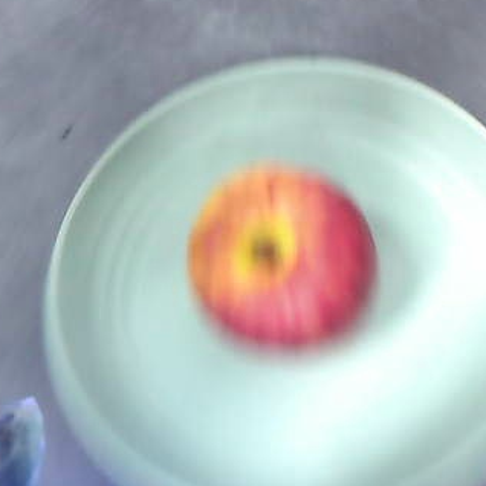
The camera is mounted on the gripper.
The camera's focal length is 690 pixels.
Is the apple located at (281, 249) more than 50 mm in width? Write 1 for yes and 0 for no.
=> 1
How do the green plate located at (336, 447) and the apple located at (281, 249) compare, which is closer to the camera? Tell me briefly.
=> The apple, it seems.
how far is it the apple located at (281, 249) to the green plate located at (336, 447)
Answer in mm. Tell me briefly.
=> roughly 89 mm
